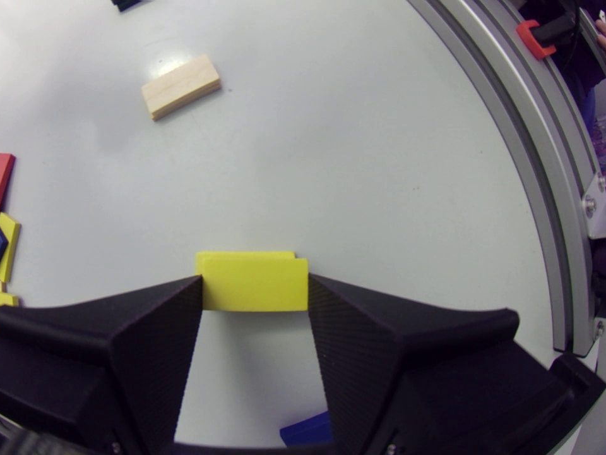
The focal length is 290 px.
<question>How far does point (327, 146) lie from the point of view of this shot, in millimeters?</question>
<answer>136 mm</answer>
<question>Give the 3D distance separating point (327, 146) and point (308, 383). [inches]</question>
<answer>4.6 in</answer>
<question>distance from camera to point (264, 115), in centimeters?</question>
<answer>13.3 cm</answer>
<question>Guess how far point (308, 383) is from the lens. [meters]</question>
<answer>0.127 m</answer>
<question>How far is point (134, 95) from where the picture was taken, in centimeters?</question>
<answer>12.5 cm</answer>
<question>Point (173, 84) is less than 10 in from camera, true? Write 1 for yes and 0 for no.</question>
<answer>1</answer>
